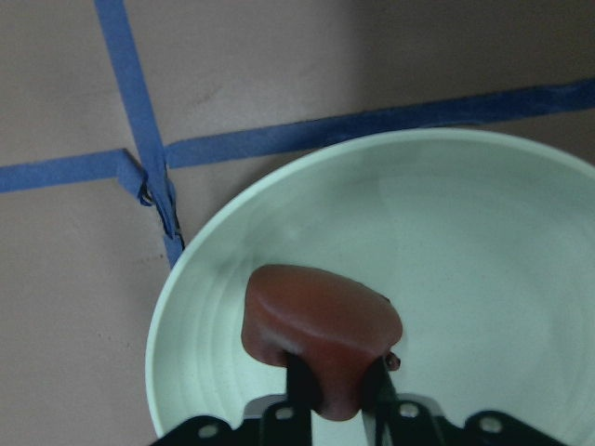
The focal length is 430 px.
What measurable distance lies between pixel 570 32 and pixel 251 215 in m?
0.119

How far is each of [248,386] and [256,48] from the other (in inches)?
5.24

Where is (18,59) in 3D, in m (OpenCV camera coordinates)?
(-0.098, -0.058, 0.149)

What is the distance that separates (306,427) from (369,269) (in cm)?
7.0

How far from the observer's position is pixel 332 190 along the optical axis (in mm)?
148

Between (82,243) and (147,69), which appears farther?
(82,243)

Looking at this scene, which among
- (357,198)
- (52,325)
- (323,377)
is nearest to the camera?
(323,377)

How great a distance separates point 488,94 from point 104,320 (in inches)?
6.83

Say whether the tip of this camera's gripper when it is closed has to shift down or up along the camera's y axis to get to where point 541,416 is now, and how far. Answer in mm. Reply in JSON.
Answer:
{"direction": "down", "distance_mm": 23}

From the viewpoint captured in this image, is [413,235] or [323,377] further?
[413,235]

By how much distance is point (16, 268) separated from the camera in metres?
0.177

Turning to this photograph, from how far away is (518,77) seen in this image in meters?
0.143

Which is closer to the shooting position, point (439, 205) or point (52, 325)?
point (439, 205)

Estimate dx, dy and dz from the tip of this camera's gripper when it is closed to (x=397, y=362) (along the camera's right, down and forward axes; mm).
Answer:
(25, -4, 6)

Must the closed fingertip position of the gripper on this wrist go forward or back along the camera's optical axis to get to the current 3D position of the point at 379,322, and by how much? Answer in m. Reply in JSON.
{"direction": "back", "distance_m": 0.021}

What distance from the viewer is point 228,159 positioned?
0.515 feet

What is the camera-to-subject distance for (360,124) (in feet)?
0.495

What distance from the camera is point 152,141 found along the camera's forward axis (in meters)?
0.156

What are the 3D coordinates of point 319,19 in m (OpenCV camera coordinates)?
(0.006, -0.067, 0.140)

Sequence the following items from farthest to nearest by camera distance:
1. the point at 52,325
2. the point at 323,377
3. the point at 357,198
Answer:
the point at 52,325 → the point at 357,198 → the point at 323,377

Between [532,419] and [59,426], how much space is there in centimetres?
21.5

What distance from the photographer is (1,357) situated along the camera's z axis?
7.58 inches

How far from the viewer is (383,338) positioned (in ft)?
0.449

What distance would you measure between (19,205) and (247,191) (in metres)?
0.100

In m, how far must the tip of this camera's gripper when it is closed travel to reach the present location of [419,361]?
0.041

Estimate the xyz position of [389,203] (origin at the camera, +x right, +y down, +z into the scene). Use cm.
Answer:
(3.2, -0.7, 15.4)

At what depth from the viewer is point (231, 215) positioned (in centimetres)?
13.4
